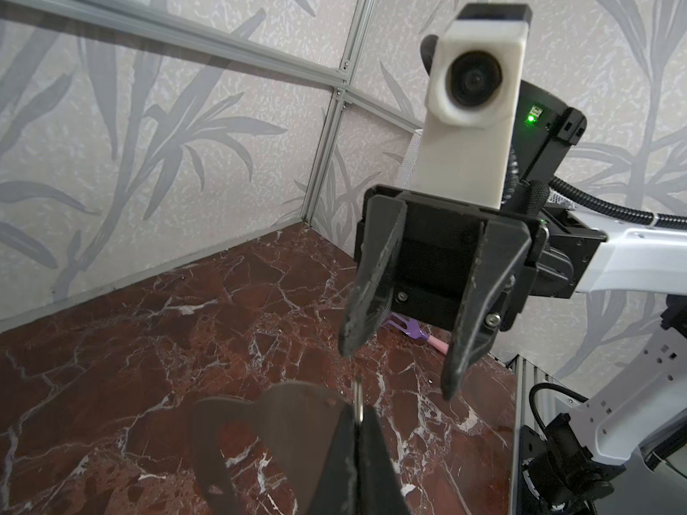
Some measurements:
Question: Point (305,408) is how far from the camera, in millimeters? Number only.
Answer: 452

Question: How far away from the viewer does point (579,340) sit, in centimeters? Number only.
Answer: 66.2

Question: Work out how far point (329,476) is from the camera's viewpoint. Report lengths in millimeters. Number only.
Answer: 66

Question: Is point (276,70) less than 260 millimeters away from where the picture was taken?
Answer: No

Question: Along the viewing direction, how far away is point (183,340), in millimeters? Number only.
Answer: 490

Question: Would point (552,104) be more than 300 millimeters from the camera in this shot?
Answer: No

